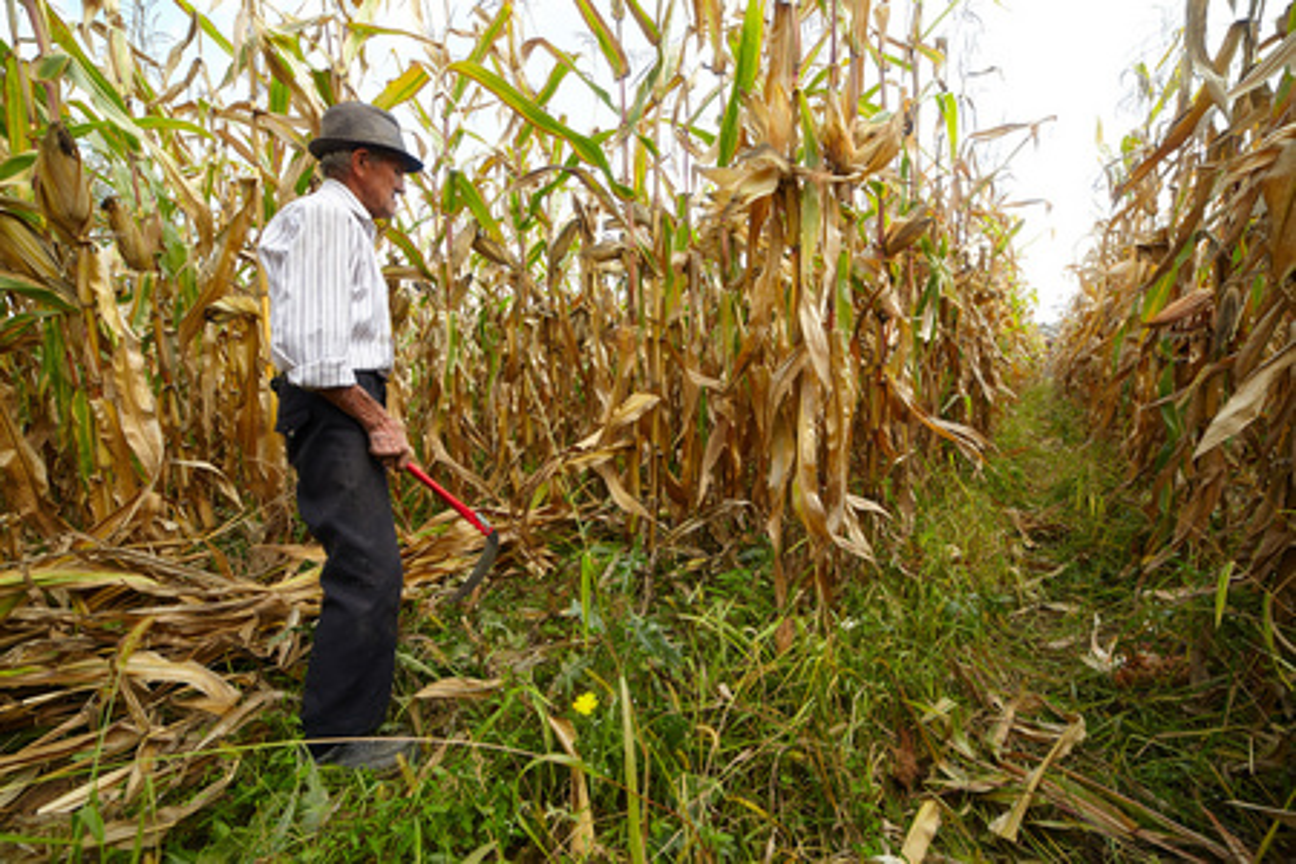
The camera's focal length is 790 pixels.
Along the viewing direction, how far away is the farmer? 1.99 m
I want to know how far the black shoe at (370, 753) is from the camera. 1.92 m
Which is the longer object end to end, the black shoe at (370, 753) or the farmer? the farmer
Tell me how long the hat brim is, end to end. 0.31 m
If I drew a straight line from the farmer at (341, 424) to the dark trousers at (349, 563), how long would it be? 0.35 m
Let me know the length of the dark trousers. 0.91 m
In this picture, how far from the camera is the gray fedora hat at (361, 133)? 2.04 m
